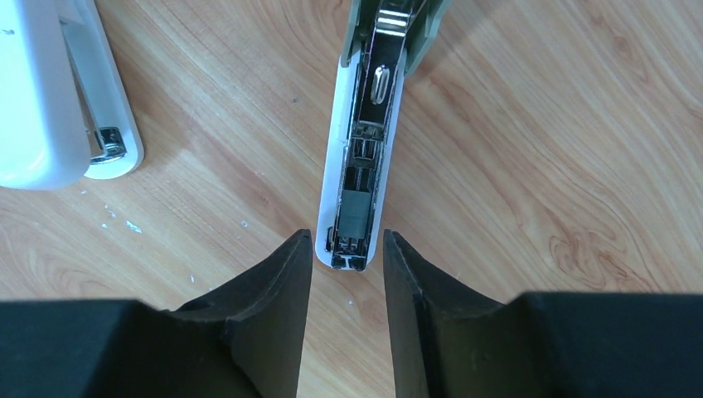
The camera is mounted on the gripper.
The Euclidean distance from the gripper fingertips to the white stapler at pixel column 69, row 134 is 100 mm.
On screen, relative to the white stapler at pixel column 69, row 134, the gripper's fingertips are lower.
